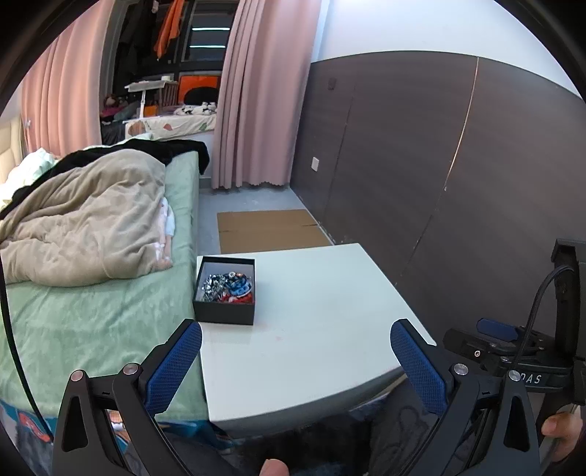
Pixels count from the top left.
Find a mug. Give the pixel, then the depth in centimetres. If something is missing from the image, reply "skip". skip
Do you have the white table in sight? yes
